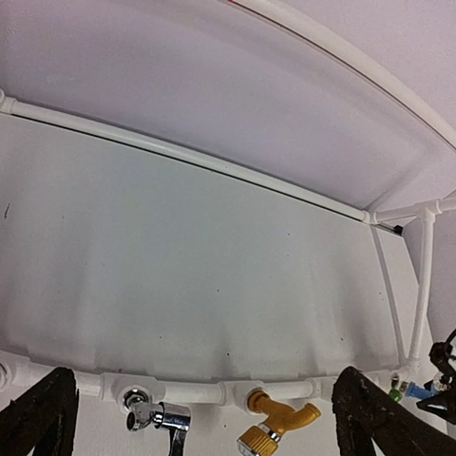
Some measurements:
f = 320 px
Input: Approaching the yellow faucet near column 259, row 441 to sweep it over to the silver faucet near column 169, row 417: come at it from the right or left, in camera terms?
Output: right
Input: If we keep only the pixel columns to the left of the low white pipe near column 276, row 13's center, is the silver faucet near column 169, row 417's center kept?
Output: yes
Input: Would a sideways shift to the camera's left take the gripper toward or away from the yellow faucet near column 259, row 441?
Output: away from
